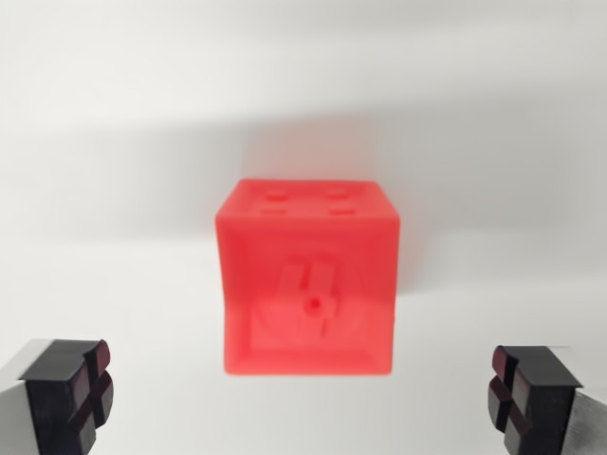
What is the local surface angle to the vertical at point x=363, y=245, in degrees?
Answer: 87
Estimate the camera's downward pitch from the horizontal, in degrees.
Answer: 73
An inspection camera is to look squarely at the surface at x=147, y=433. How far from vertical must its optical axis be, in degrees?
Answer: 0
